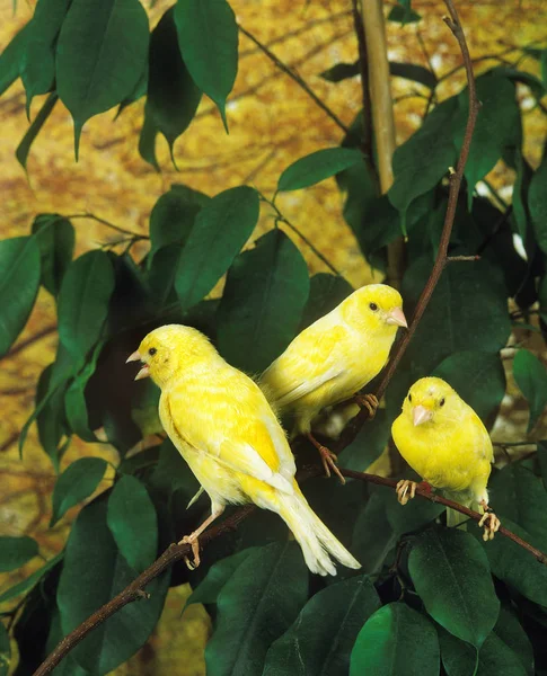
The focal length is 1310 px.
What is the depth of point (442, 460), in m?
0.529
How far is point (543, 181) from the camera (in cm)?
69.0
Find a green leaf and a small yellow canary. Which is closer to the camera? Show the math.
Green leaf: pixel (169, 83), depth ≈ 68.8 cm
Small yellow canary: pixel (231, 439), depth ≈ 48.4 cm
Compare the depths: 48.4 < 68.8
Closer: small yellow canary
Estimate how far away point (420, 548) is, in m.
0.583
